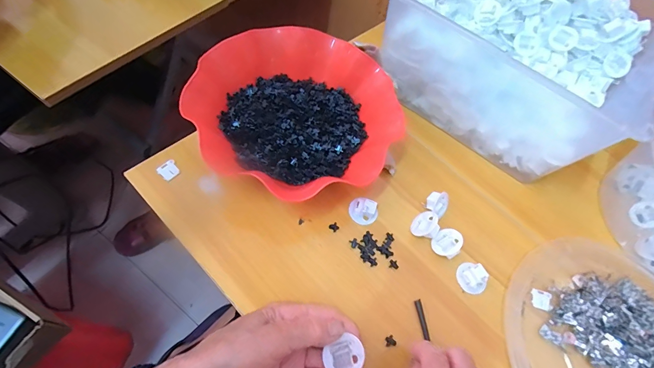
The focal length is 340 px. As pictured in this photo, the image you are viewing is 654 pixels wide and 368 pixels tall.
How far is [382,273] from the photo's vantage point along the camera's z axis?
0.354 metres

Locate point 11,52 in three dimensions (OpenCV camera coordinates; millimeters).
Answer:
(-377, -157, 408)

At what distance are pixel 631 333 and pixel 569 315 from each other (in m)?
0.052

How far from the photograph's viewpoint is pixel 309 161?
38.2 centimetres

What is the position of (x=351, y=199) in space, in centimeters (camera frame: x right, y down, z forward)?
(2.8, 1.8, 38.6)

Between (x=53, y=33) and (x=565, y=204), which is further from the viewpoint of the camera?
(x=53, y=33)

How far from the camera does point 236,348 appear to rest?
0.242 meters

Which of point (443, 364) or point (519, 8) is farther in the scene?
point (519, 8)

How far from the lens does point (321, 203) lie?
0.379m

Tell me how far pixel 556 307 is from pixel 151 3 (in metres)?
0.667

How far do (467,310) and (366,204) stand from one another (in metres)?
0.148

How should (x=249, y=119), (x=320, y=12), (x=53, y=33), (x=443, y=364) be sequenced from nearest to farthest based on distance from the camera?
(x=443, y=364) < (x=249, y=119) < (x=53, y=33) < (x=320, y=12)

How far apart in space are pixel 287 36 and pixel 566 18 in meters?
0.338

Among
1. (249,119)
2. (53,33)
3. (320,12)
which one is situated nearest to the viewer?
(249,119)

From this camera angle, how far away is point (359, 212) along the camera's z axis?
0.375 m

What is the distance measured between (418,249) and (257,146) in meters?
0.208

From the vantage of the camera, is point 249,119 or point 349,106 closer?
point 249,119

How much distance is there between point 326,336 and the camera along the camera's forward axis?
262 mm

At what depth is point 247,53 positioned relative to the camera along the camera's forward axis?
39.0cm

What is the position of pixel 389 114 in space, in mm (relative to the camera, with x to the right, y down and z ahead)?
(70, -78, 382)

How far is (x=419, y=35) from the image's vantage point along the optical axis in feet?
1.272

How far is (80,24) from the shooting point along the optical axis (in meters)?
0.508

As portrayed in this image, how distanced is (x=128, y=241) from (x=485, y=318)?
0.707 m
